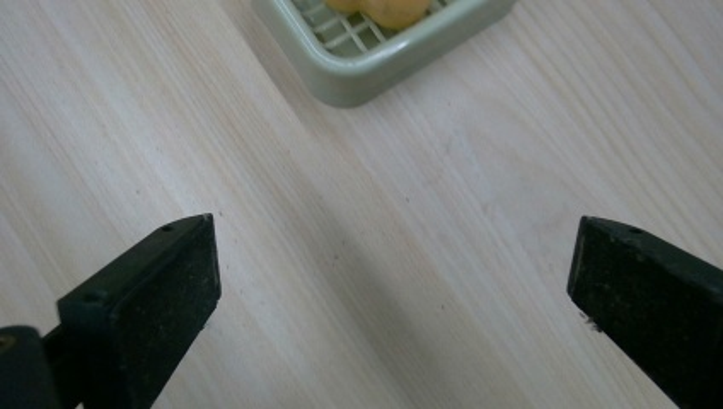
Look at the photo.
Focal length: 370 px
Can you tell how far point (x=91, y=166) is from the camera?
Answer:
It's about 6.6 in away.
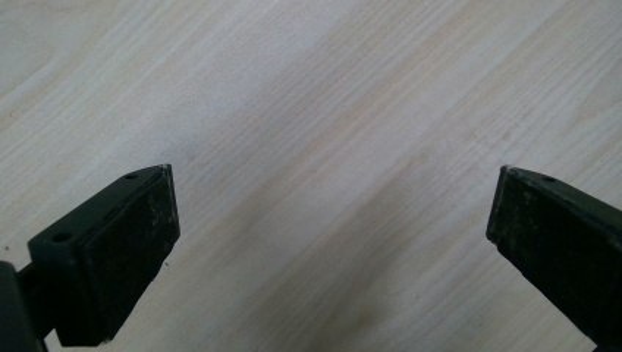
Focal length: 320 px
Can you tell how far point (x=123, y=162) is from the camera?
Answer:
It's about 5.0 in away.
